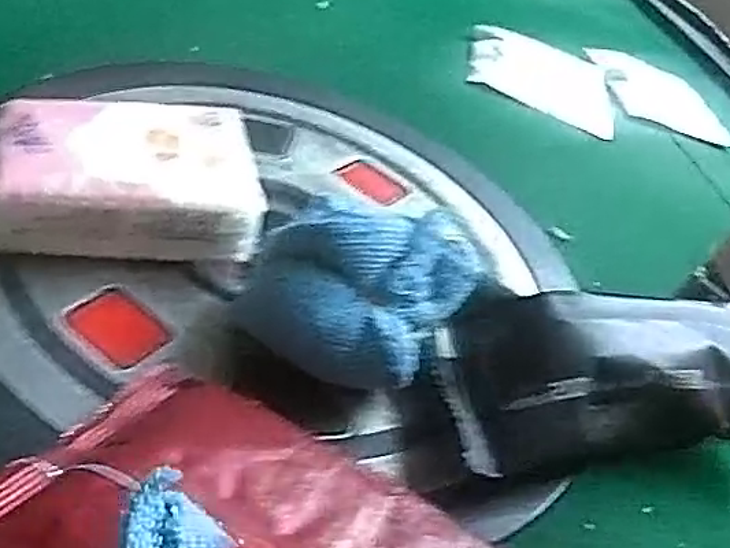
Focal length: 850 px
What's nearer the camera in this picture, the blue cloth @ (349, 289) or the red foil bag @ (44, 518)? the red foil bag
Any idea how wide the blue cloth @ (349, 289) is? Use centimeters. about 4.7 cm
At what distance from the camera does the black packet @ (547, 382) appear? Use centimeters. about 21.8 cm
